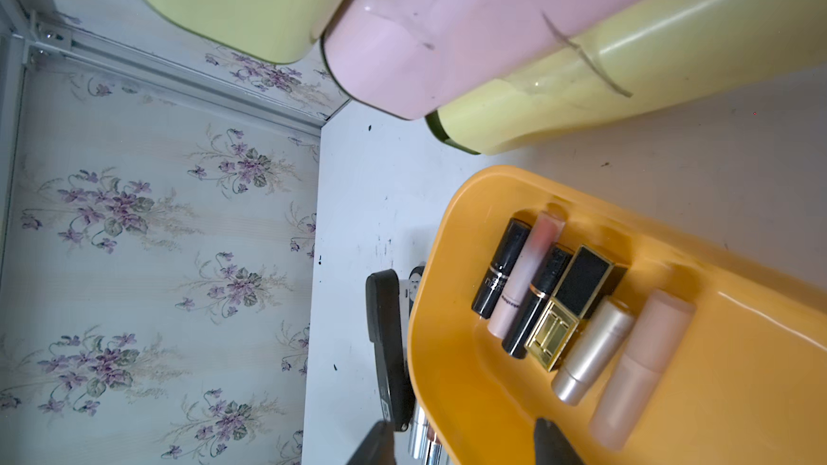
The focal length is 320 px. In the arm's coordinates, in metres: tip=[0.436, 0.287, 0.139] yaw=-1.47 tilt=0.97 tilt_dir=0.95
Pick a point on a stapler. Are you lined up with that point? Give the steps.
Stapler: at (386, 330)
Where the gripper would land if lowered vertically: (616, 378)
Error right in the image ≈ -0.201 m
Error up in the image ≈ 0.009 m
Image right, in the arm's axes = (cos(yaw), sin(yaw)) = (cos(-1.47), sin(-1.47)) = (0.101, -0.995)
Image up, in the arm's axes = (-sin(yaw), cos(yaw)) = (0.995, 0.101)
Move = error right · image right + error up · image up = -0.201 · (0.101, -0.995) + 0.009 · (0.995, 0.101) = (-0.011, 0.201) m
Target = tip + move = (0.436, 0.287) + (-0.011, 0.201) = (0.425, 0.488) m
Length of the move = √((-0.011)² + 0.201²) = 0.201 m
Lined up (within 0.02 m)? 0.201 ≥ 0.02, so no
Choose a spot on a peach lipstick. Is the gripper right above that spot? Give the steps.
Peach lipstick: at (639, 368)
Where the gripper would land if lowered vertically: (616, 378)
Error right in the image ≈ 0.012 m
Error up in the image ≈ 0.006 m
Image right, in the arm's axes = (cos(yaw), sin(yaw)) = (cos(-1.47), sin(-1.47)) = (0.101, -0.995)
Image up, in the arm's axes = (-sin(yaw), cos(yaw)) = (0.995, 0.101)
Move = error right · image right + error up · image up = 0.012 · (0.101, -0.995) + 0.006 · (0.995, 0.101) = (0.007, -0.011) m
Target = tip + move = (0.436, 0.287) + (0.007, -0.011) = (0.443, 0.276) m
Length of the move = √(0.007² + (-0.011)²) = 0.013 m
Lined up (within 0.02 m)? 0.013 < 0.02, so yes
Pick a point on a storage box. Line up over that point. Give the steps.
Storage box: at (739, 418)
Where the gripper would land if lowered vertically: (616, 378)
Error right in the image ≈ 0.046 m
Error up in the image ≈ -0.012 m
Image right, in the arm's axes = (cos(yaw), sin(yaw)) = (cos(-1.47), sin(-1.47)) = (0.101, -0.995)
Image up, in the arm's axes = (-sin(yaw), cos(yaw)) = (0.995, 0.101)
Move = error right · image right + error up · image up = 0.046 · (0.101, -0.995) + (-0.012) · (0.995, 0.101) = (-0.007, -0.047) m
Target = tip + move = (0.436, 0.287) + (-0.007, -0.047) = (0.429, 0.240) m
Length of the move = √((-0.007)² + (-0.047)²) = 0.048 m
Lined up before the move (within 0.02 m)? 0.048 ≥ 0.02, so no
